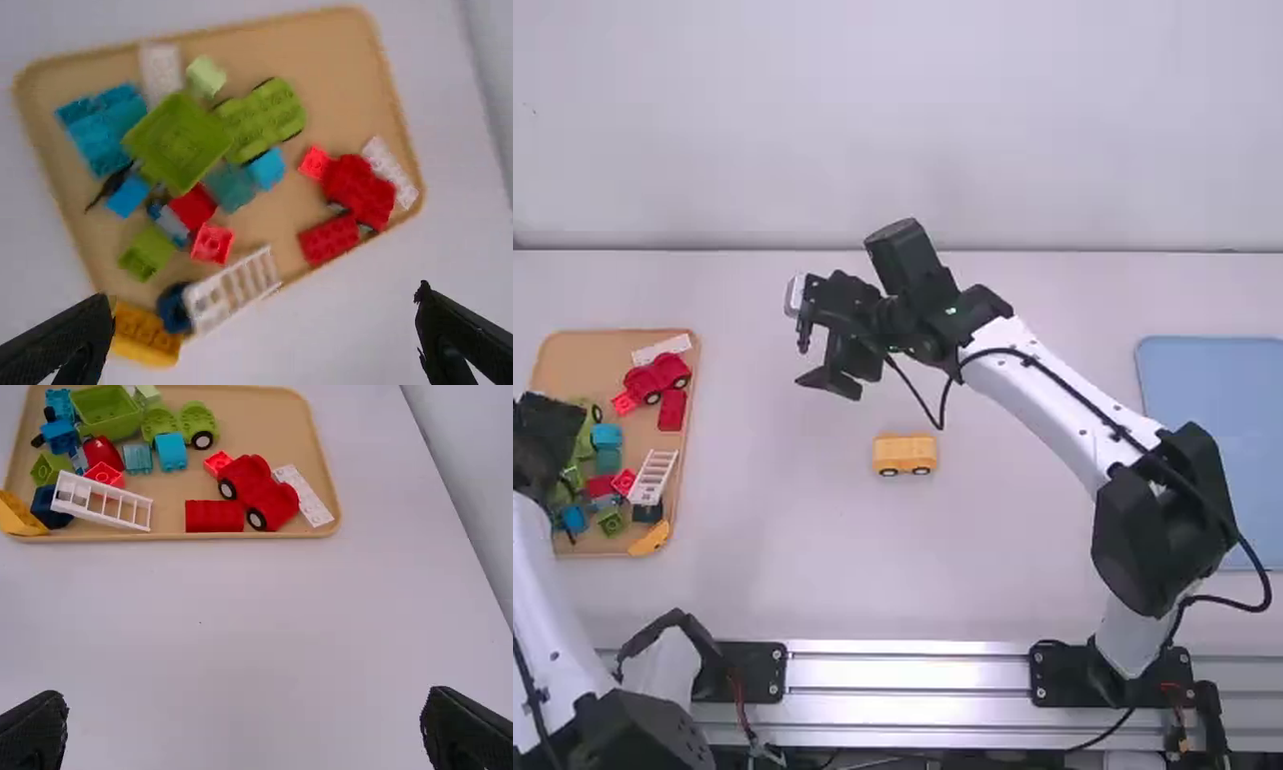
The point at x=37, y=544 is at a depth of 376 millimeters.
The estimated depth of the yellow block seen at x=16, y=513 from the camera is 348 millimeters.
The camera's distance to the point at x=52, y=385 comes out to 486 millimeters.
